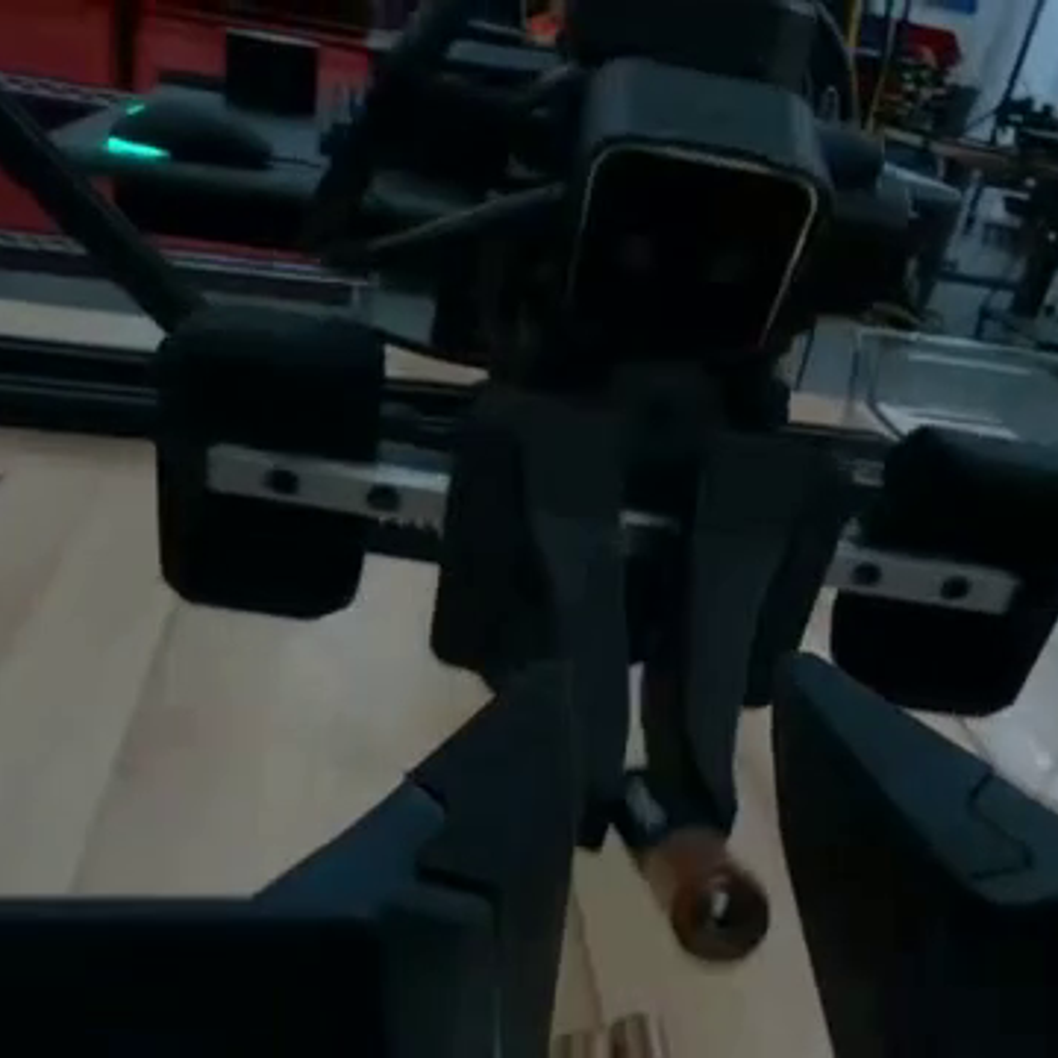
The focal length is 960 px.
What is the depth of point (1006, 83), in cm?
420.2
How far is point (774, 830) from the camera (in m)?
0.32
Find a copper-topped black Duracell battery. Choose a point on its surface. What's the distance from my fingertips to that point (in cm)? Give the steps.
Where the fingertips would meet: pixel (653, 694), depth ≈ 10.9 cm
Copper-topped black Duracell battery: pixel (709, 894), depth ≈ 10.4 cm
Ahead = object depth − fingertip depth = 10.4 − 10.9 = -0.5 cm
Right of the fingertips ≈ 0.6 cm
Down from the fingertips ≈ 2.1 cm
Straight-line distance = √(ahead² + right² + down²) = √((-0.5)² + 0.6² + 2.1²) = 2.2 cm
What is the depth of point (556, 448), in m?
0.17
